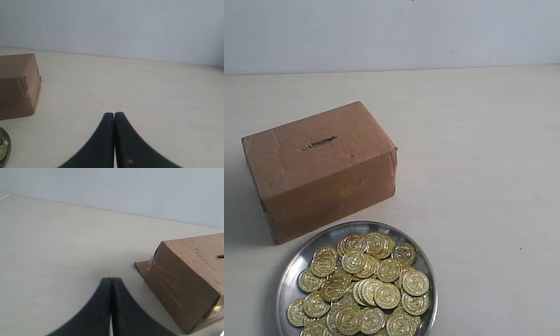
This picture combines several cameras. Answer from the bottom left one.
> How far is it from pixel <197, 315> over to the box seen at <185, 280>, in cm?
5.4
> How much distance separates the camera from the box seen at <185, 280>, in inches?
11.2
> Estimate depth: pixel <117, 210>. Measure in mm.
677
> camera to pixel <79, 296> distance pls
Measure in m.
0.324
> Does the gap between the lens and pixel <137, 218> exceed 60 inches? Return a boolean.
False
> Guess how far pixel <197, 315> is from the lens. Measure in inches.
10.6
